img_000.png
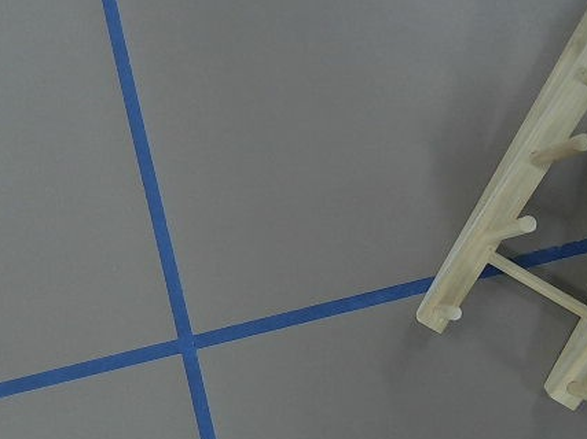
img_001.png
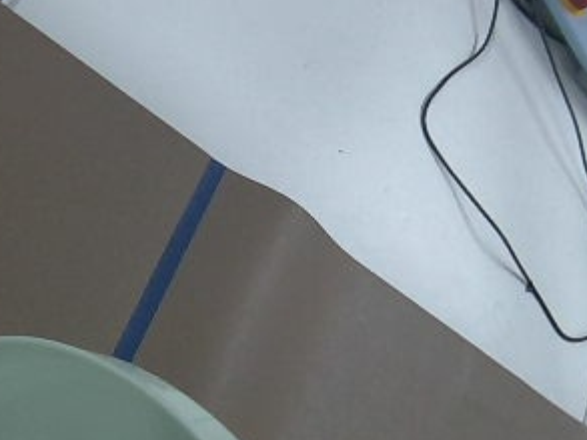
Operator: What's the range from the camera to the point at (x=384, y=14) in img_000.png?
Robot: 0.459 m
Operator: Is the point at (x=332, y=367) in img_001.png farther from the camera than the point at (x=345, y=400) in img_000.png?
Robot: Yes
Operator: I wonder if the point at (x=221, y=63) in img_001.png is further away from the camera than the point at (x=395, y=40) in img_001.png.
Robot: No
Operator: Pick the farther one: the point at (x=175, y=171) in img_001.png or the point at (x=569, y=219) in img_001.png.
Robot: The point at (x=569, y=219) in img_001.png
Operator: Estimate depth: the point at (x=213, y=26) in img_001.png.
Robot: 0.668 m
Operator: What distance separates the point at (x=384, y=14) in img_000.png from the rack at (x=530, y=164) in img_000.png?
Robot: 0.151 m
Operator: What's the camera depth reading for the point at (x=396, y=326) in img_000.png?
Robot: 0.442 m
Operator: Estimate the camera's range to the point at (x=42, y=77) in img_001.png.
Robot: 0.466 m
